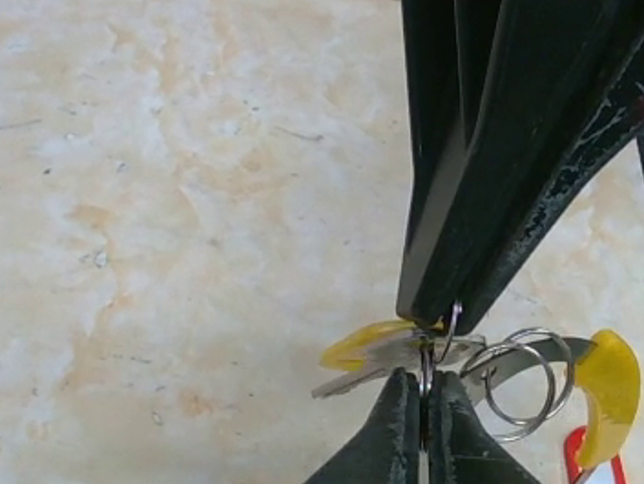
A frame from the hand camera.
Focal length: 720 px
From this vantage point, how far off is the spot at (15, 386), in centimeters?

29.4 centimeters

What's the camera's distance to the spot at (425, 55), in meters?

0.146 meters

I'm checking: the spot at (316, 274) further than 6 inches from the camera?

Yes

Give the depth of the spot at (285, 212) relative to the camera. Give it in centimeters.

35.5 centimeters

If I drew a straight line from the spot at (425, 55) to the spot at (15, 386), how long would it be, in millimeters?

225 millimeters

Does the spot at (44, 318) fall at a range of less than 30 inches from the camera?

Yes

